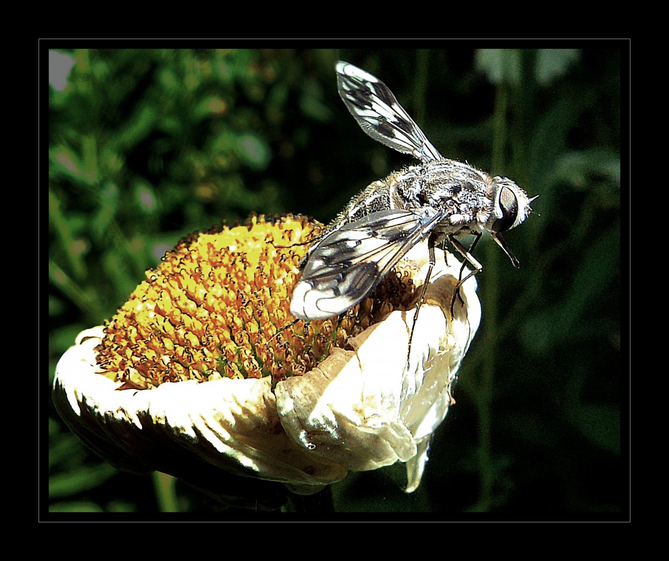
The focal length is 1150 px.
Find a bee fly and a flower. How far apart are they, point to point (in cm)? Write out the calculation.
Bee fly: at (398, 207), depth ≈ 7.5 cm
Flower: at (267, 366), depth ≈ 7.4 cm
Gap in the image plane ≈ 1.3 cm
Depth gap = 7.5 - 7.4 = 0.1 cm
Straight-line distance = √(gap in the image plane² + depth gap²) = √(1.3² + 0.1²) = 1.3 cm
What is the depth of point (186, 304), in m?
0.078
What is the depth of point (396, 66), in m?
0.107
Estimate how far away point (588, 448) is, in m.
0.098
